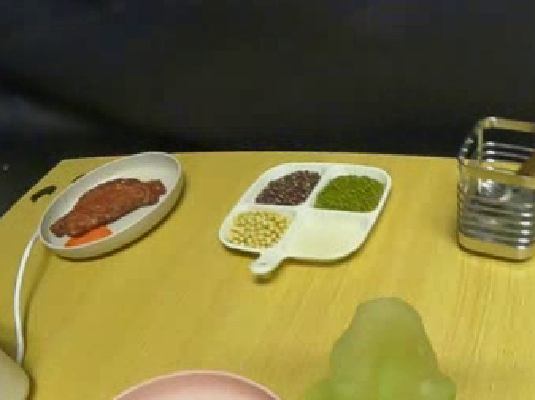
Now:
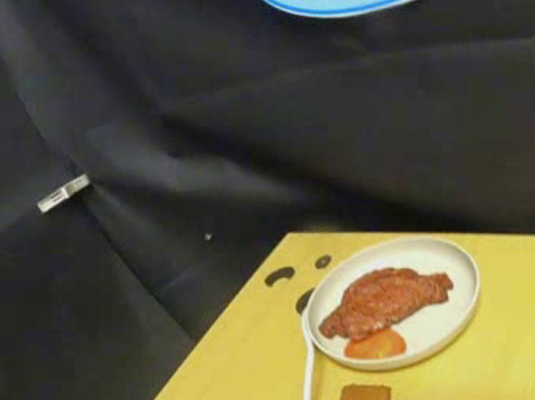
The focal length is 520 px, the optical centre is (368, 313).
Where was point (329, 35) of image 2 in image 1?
out of view
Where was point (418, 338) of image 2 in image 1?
[120, 231]
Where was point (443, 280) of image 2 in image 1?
[156, 185]
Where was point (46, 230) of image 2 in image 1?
out of view
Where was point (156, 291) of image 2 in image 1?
out of view
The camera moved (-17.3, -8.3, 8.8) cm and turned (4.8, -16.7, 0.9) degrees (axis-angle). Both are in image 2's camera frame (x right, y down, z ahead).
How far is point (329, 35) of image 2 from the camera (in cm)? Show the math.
Same point in image 1: out of view, so can't triangulate
Estimated depth ≈ 54.0 cm
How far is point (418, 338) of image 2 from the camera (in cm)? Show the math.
Same point in image 1: (120, 231)
Lens distortion: too large to triangulate
Estimated depth ≈ 54.6 cm
